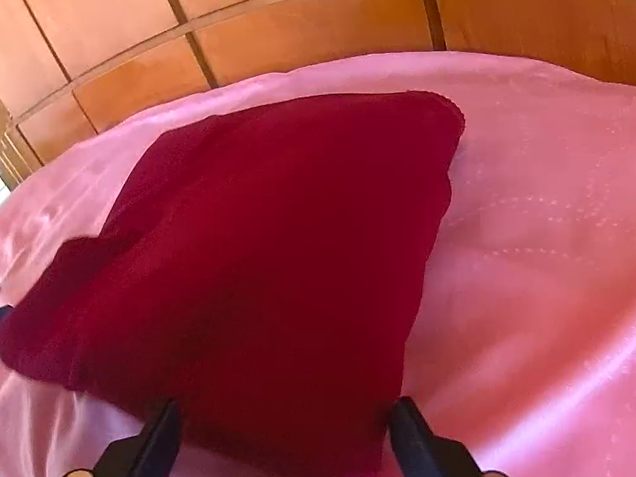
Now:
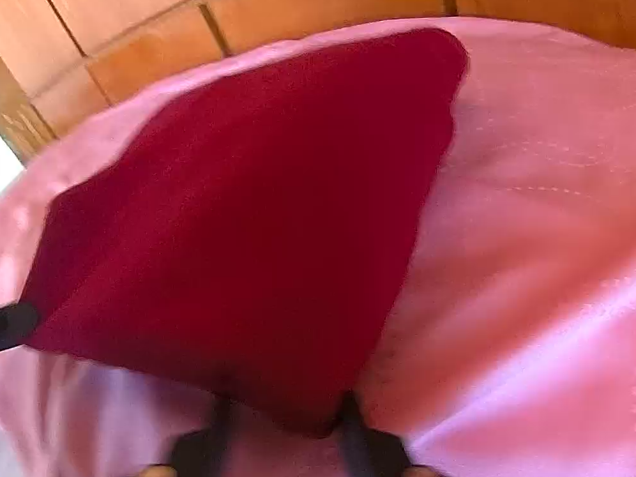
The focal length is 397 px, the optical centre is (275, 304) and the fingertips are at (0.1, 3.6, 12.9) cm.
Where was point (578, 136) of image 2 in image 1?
[567, 186]
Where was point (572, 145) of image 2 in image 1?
[560, 197]
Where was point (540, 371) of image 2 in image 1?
[522, 445]
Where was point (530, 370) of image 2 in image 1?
[514, 444]
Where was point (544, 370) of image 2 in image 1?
[526, 443]
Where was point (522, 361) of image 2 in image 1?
[508, 435]
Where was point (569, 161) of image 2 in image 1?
[558, 217]
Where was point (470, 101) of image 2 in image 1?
[460, 154]
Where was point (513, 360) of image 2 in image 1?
[500, 433]
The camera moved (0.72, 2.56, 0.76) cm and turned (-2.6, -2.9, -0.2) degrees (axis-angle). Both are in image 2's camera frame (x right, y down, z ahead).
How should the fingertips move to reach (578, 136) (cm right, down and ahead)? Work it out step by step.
In image 1: (567, 186)
Lens distortion: too large to triangulate
Depth by eye ~ 17.8 cm
Right of the camera ~ 19.1 cm
Down from the camera ~ -10.6 cm
Offset = (right, down, depth) - fingertips = (19.1, -10.6, 17.8) - (0.1, 3.6, 12.9) = (19.0, -14.2, 4.9) cm
Would closing now pinch that exact spot? no
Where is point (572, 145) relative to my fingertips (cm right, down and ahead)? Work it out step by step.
In image 1: (560, 197)
Lens distortion: too large to triangulate
Depth by eye ~ 17.6 cm
Right of the camera ~ 18.1 cm
Down from the camera ~ -9.7 cm
Offset = (right, down, depth) - fingertips = (18.1, -9.7, 17.6) - (0.1, 3.6, 12.9) = (18.0, -13.3, 4.7) cm
Would closing now pinch that exact spot? no
